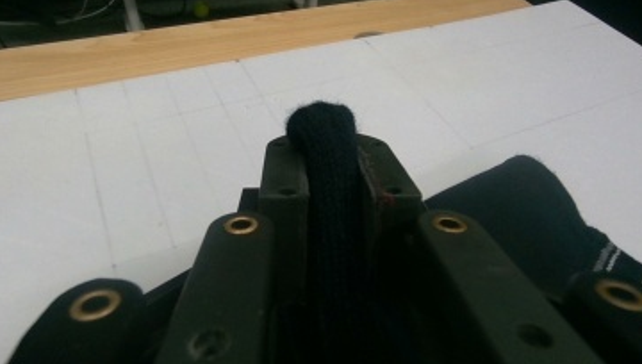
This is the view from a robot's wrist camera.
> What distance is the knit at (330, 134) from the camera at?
~0.100 m
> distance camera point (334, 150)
~0.099 m
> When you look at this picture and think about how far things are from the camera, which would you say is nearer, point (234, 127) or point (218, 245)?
Point (218, 245)
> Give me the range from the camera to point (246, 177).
~0.238 m
